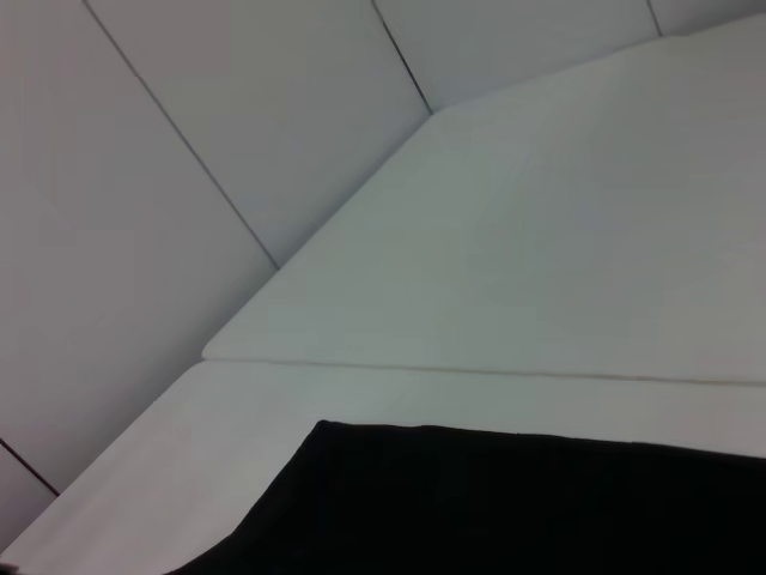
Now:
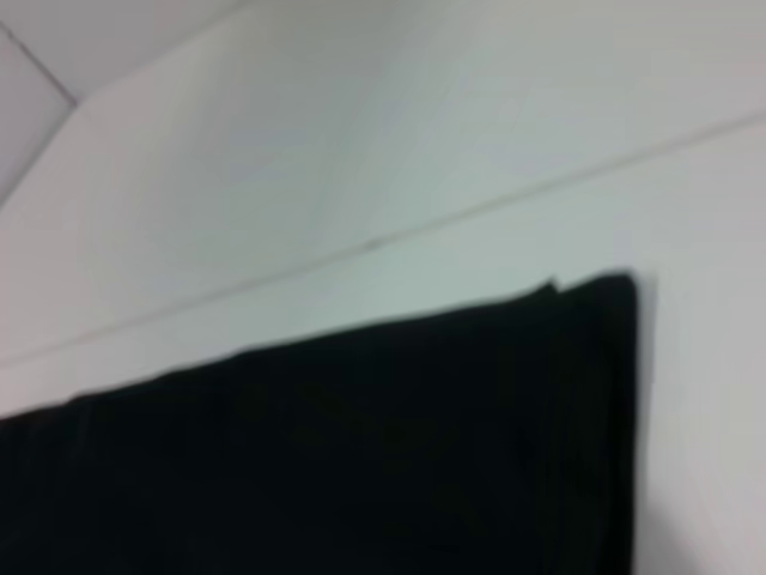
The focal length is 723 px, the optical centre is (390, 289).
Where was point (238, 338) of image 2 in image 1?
[633, 422]
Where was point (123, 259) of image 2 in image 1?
[482, 275]
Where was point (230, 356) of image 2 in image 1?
[624, 444]
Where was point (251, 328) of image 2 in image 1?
[652, 416]
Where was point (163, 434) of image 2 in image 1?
[535, 513]
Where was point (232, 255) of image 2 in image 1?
[622, 310]
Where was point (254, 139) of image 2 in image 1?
[651, 172]
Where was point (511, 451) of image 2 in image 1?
out of view
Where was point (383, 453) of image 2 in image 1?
out of view
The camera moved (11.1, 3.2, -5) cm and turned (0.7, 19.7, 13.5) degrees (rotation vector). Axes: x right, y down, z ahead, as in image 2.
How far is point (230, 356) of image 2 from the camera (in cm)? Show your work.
Match in image 1: (624, 444)
Lens distortion: small
Corrected for the turn = (624, 444) rotated by (-0.7, -19.7, -13.5) degrees = (399, 417)
Shift in x = 399 - 230 = 169 px
Pixels from centre = 399 - 390 = 9 px
Depth = (focal length * move right - pixels from centre * move ahead) / shift = (723 * 11.1 - 9 * (-5)) / 169 = (8025.3 - (-45)) / 169 = 8070.3 / 169 = 47.8 cm
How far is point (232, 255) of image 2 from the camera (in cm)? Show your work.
Match in image 1: (622, 310)
Lens distortion: small
Corrected for the turn = (622, 310) rotated by (-0.7, -19.7, -13.5) degrees = (368, 294)
Shift in x = 368 - 232 = 136 px
Pixels from centre = 368 - 390 = -22 px
Depth = (focal length * move right - pixels from centre * move ahead) / shift = (723 * 11.1 - (-22) * (-5)) / 136 = (8025.3 - 110) / 136 = 7915.3 / 136 = 58.2 cm
